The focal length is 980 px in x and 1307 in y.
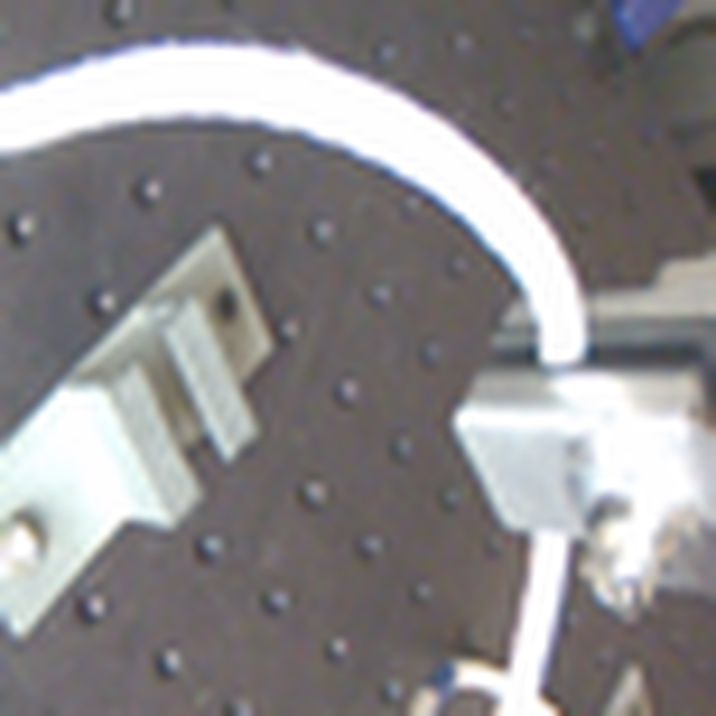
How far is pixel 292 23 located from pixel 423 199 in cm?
6.0

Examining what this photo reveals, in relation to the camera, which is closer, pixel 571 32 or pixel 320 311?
pixel 320 311

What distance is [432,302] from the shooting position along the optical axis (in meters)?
0.30

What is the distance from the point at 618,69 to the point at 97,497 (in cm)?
24.3

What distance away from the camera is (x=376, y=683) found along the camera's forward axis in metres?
0.29

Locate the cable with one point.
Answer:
(181, 97)

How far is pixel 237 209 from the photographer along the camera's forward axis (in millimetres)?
256

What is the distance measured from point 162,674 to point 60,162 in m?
0.10

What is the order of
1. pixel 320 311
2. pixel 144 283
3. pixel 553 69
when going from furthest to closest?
pixel 553 69 → pixel 320 311 → pixel 144 283

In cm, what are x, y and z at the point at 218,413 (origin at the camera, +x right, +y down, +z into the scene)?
(-3.2, 1.0, 22.2)

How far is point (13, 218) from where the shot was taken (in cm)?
21.7

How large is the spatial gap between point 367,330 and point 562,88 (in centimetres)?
11.9

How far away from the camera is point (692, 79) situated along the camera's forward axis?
100.6cm

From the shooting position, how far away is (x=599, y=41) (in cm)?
36.2

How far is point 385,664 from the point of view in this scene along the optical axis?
0.948ft

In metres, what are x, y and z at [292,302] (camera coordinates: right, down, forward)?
(-0.018, -0.012, 0.268)

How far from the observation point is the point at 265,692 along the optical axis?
0.853 feet

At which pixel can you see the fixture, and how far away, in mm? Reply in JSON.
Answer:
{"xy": [106, 441], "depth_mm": 215}
